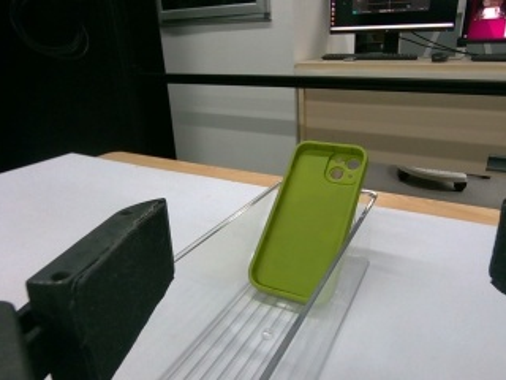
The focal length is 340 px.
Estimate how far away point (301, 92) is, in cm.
153.2
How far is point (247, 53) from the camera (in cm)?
150.8
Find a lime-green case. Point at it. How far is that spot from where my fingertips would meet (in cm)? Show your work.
Where the fingertips would meet: pixel (326, 209), depth ~ 11.2 cm
Lime-green case: pixel (309, 225), depth ~ 30.9 cm
Forward = object depth - fingertip depth = 30.9 - 11.2 = 19.7 cm
Right of the fingertips ~ 0.0 cm
Down from the fingertips ~ 2.6 cm
Total distance = sqrt(forward**2 + right**2 + down**2) = sqrt(19.7**2 + 0.0**2 + 2.6**2) = 19.9 cm
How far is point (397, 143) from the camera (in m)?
1.442
